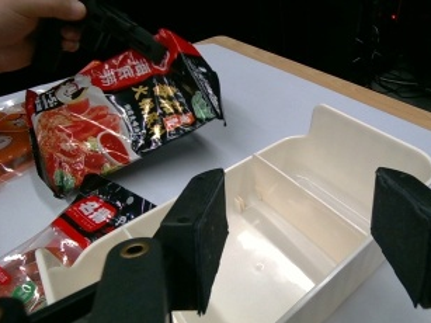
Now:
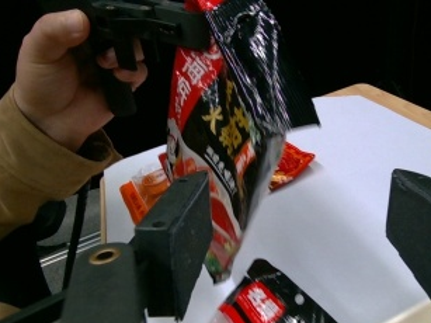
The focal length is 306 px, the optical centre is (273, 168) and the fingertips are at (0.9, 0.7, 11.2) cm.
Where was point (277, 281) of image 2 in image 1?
[109, 191]
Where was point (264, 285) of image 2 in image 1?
[98, 197]
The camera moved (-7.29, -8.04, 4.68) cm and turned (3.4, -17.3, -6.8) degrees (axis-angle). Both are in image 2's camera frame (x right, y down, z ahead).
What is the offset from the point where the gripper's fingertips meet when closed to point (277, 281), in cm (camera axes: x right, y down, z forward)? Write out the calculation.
In image 1: (109, 191)
Lens distortion: small
With the camera's turn undone = (109, 191) rotated by (-3.4, 17.3, 6.8) degrees = (211, 194)
Disparity in y = 194 - 281 = -87 px
Pixels from centre = 194 - 168 = 26 px
Depth = (focal length * move down - pixels from centre * move ahead) / disparity = (306 * (-8.04) - 26 * 4.68) / (-87) = (-2460.24 - 121.68) / (-87) = -2581.92 / (-87) = 29.7 cm
Right of the camera = (x - centre x) * depth / focal length = (277 - 273) * 29.7 / 306 = 0.4 cm
Down from the camera = (y - centre y) * depth / focal length = (281 - 168) * 29.7 / 306 = 11.0 cm
From the fingertips = (right, down, depth) - fingertips = (0.4, 11.0, 29.7) - (0.9, 0.7, 11.2) = (-0.5, 10.3, 18.5) cm
Between the fingers? no
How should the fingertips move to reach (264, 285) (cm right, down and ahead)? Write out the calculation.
In image 1: (98, 197)
Lens distortion: small
With the camera's turn undone = (98, 197) rotated by (-3.4, 17.3, 6.8) degrees = (202, 198)
Disparity in y = 198 - 285 = -87 px
Pixels from centre = 198 - 168 = 30 px
Depth = (focal length * move down - pixels from centre * move ahead) / disparity = (306 * (-8.04) - 30 * 4.68) / (-87) = (-2460.24 - 140.4) / (-87) = -2600.64 / (-87) = 29.9 cm
Right of the camera = (x - centre x) * depth / focal length = (264 - 273) * 29.9 / 306 = -0.9 cm
Down from the camera = (y - centre y) * depth / focal length = (285 - 168) * 29.9 / 306 = 11.4 cm
From the fingertips = (right, down, depth) - fingertips = (-0.9, 11.4, 29.9) - (0.9, 0.7, 11.2) = (-1.8, 10.7, 18.7) cm
Between the fingers? no
